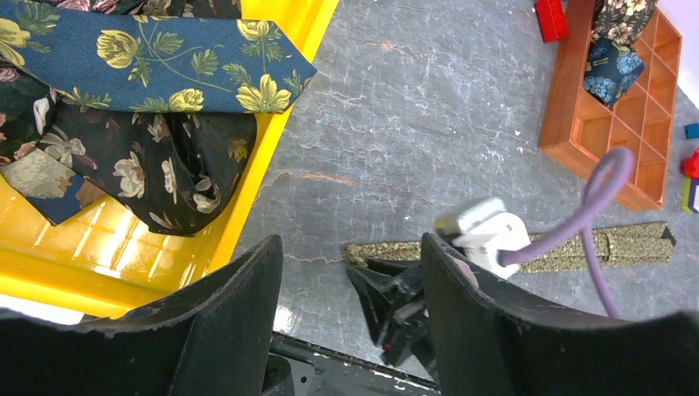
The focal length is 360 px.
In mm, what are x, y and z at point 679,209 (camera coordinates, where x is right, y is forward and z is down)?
(651, 707, 22)

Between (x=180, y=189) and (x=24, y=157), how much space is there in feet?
0.365

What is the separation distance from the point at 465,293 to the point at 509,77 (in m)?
0.498

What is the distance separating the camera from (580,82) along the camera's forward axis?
50.4 cm

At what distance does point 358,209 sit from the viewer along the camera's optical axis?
38.3cm

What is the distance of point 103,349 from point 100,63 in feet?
0.788

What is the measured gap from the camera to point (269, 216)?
340 millimetres

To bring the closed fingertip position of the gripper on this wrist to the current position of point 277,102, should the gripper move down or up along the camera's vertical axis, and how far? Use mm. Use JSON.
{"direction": "up", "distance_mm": 94}

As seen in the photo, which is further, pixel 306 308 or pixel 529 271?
pixel 529 271

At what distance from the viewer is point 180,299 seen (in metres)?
0.083

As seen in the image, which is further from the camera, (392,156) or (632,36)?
(632,36)

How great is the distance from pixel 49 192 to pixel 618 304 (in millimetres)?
763

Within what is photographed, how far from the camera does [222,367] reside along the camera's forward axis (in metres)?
0.080

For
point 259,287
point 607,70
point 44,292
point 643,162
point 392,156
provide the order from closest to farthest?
point 259,287, point 44,292, point 392,156, point 607,70, point 643,162

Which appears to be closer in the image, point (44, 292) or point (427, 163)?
point (44, 292)

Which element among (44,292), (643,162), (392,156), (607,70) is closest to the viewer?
(44,292)

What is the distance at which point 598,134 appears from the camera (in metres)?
0.538

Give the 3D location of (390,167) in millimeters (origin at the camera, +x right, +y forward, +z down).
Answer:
(40, 404, -35)

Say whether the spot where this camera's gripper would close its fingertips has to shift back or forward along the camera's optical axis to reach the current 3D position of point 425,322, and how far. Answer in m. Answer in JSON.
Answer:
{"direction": "forward", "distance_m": 0.083}

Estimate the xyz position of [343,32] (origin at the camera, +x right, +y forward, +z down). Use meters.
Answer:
(-0.013, 0.388, -0.182)

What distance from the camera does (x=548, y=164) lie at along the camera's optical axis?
53.1 centimetres

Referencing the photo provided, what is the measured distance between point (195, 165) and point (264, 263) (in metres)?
0.158

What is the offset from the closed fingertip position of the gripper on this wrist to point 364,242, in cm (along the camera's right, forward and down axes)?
(1.3, 23.5, 2.8)

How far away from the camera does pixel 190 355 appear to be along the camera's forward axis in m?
0.065

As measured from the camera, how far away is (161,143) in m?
0.247

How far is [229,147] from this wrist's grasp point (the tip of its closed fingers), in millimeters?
159

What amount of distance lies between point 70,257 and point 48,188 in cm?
5.5
